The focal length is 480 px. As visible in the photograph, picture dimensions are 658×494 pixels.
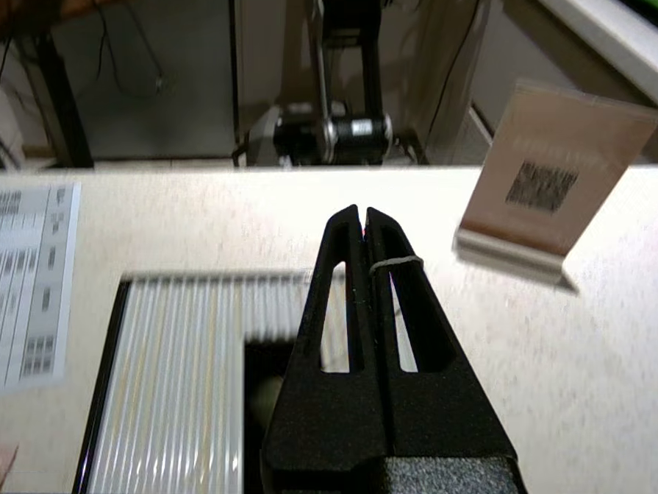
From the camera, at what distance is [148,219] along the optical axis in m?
0.426

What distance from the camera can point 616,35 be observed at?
2.764 ft

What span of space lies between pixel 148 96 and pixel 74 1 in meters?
0.794

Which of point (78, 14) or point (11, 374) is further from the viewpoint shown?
point (78, 14)

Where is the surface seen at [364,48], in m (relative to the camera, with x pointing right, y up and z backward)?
(0.092, 0.515, -1.241)

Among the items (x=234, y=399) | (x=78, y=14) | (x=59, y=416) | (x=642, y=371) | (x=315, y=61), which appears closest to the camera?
(x=234, y=399)

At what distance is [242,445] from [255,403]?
0.060 feet

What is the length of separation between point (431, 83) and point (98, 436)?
66.33 inches

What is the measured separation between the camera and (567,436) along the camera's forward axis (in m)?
0.334

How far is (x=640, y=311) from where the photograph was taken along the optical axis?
0.417 metres

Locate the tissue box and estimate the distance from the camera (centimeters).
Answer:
(173,376), 17.8 centimeters

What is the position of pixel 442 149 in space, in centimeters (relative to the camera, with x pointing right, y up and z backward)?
(38.8, 33.3, -163.3)

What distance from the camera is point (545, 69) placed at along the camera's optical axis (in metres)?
1.072

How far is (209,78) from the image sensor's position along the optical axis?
5.250 ft

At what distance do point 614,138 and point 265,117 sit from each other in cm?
136.5

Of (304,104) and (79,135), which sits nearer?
(79,135)

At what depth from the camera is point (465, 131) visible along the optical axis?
147.2cm

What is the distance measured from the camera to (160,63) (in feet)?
5.018
